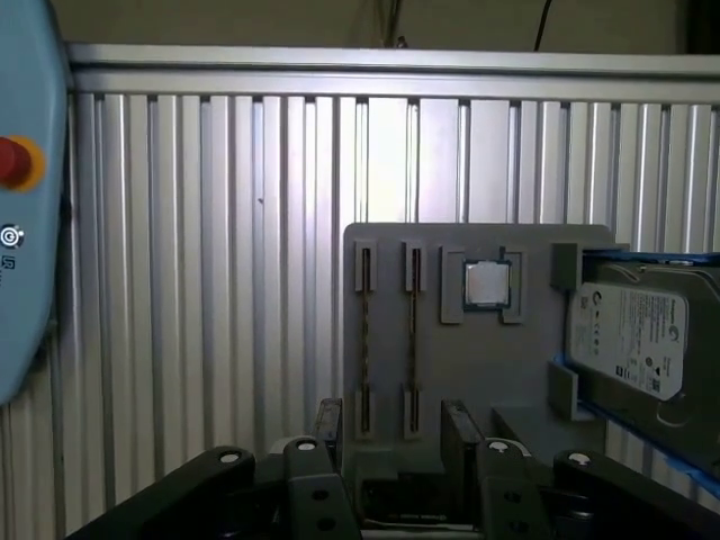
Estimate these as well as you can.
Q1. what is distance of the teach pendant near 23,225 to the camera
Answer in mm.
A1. 299 mm

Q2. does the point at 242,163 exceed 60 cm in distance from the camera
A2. no

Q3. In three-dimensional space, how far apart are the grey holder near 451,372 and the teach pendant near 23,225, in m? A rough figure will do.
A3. 0.32 m

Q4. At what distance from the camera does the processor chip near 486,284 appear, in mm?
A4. 328 mm

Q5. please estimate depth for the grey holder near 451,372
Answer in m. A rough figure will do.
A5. 0.34 m

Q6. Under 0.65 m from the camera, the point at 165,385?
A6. yes

